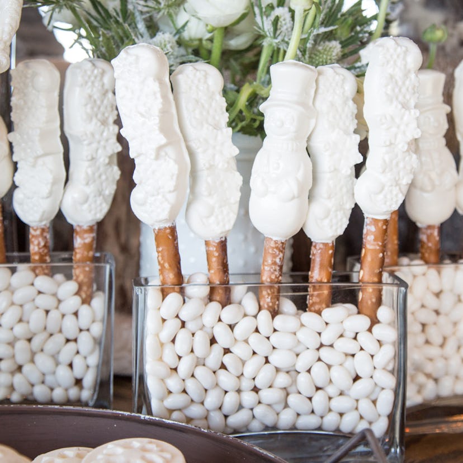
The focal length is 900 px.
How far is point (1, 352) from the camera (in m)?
0.52
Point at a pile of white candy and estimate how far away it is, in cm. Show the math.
Position in the image: (267, 363)
Edges: (144, 352), (395, 379)
Size in pixels = √((395 - 144)² + (379 - 352)²) = 252 px
Real size ≈ 14.0 cm
Depth = focal length · real size / size in pixels = 900 · 14.0 / 252 = 50.0 cm
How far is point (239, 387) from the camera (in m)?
0.50
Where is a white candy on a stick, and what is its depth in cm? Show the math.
Position in the image: (385, 151)
Edges: (369, 316), (398, 37)
Size in pixels = √((398 - 369)² + (316 - 37)²) = 281 px
Real size ≈ 15.4 cm
Depth = focal length · real size / size in pixels = 900 · 15.4 / 281 = 49.3 cm
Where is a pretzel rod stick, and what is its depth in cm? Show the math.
Position in the image: (372, 265)
Edges: (372, 321), (375, 219)
Size in pixels = √((375 - 372)² + (321 - 219)²) = 102 px
Real size ≈ 5.9 cm
Depth = focal length · real size / size in pixels = 900 · 5.9 / 102 = 52.1 cm
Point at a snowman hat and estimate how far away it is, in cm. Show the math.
Position in the image: (291, 85)
Edges: (264, 112), (310, 66)
Size in pixels = √((310 - 264)² + (112 - 66)²) = 65 px
Real size ≈ 3.5 cm
Depth = focal length · real size / size in pixels = 900 · 3.5 / 65 = 48.5 cm
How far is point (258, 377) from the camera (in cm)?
50.0
